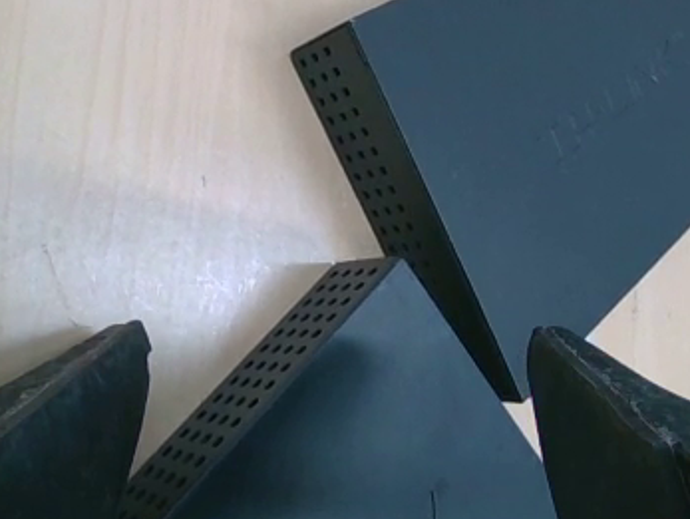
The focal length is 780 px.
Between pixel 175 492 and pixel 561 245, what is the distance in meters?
0.113

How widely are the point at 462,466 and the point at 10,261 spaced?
103 millimetres

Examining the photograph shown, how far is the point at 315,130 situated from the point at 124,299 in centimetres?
6.1

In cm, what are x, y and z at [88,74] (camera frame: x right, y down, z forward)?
(-5.1, -3.7, 15.5)

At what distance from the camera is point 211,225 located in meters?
0.168

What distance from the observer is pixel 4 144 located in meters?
0.145

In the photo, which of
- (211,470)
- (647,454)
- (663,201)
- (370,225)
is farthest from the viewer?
(663,201)

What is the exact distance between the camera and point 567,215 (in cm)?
19.9

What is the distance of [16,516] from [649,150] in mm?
191

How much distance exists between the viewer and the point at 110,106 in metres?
0.157

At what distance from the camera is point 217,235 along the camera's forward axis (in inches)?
6.65

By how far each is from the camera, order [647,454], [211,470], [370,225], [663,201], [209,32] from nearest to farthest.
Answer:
[647,454]
[211,470]
[209,32]
[370,225]
[663,201]

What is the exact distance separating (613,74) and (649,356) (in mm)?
99

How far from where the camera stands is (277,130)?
7.07 inches

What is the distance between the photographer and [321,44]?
172 mm

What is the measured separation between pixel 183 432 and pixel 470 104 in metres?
0.097

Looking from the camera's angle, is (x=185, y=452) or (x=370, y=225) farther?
(x=370, y=225)

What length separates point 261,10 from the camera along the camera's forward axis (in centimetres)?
17.9

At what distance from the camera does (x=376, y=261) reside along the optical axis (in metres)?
0.172

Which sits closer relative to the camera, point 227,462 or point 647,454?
point 647,454

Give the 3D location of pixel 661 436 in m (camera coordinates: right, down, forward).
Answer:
(0.037, 0.020, 0.088)

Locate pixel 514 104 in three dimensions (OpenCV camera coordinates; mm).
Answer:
(42, -38, 190)

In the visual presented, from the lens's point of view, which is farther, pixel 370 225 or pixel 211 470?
pixel 370 225
